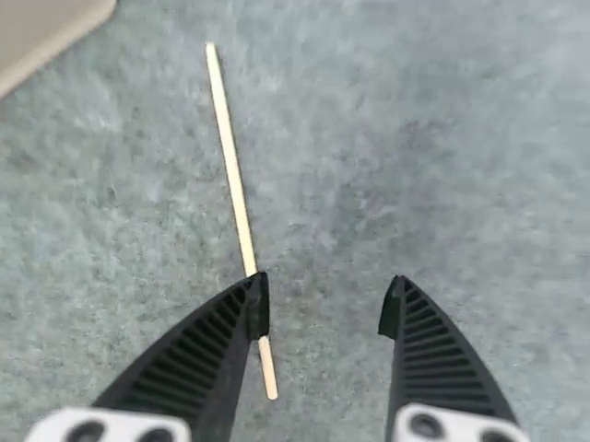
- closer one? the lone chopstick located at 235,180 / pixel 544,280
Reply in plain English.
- Between pixel 544,280 and the lone chopstick located at 235,180, the nearer to the camera turns out to be the lone chopstick located at 235,180.
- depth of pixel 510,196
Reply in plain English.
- Measured from the camera, pixel 510,196 is 246 millimetres away.
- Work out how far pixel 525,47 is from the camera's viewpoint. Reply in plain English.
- The estimated depth of pixel 525,47 from the camera is 239 millimetres.
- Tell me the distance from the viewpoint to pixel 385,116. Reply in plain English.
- As far as I can tell, pixel 385,116 is 227 millimetres from the camera.
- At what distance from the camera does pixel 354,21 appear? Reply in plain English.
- In this image, the depth of pixel 354,21 is roughly 219 millimetres.
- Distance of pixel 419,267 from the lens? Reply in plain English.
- In this image, the depth of pixel 419,267 is roughly 243 millimetres.
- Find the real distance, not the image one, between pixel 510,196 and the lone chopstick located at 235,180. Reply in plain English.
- The straight-line distance between pixel 510,196 and the lone chopstick located at 235,180 is 160 millimetres.
